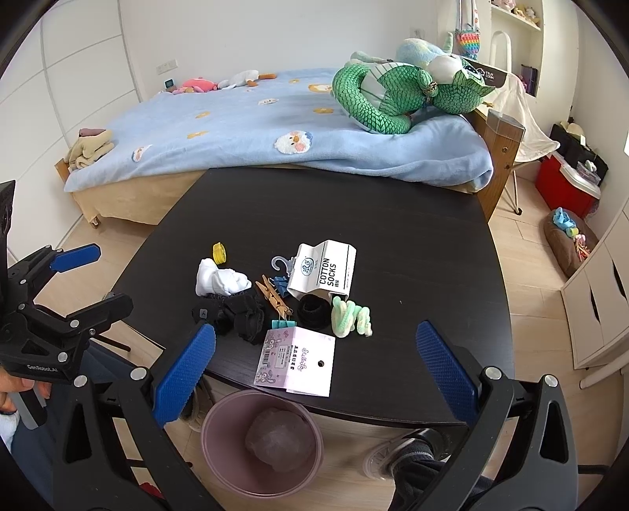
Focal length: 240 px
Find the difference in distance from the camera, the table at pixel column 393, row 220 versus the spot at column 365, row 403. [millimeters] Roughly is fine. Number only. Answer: 156
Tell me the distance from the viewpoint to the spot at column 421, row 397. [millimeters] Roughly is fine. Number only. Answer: 189
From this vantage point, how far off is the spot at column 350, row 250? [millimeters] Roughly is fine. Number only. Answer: 274
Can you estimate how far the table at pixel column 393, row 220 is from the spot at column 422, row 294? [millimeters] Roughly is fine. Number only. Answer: 131
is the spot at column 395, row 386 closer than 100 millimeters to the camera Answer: no
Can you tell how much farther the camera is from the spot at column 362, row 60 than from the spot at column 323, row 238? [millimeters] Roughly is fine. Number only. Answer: 234
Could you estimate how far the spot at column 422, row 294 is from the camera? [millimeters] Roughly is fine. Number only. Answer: 265
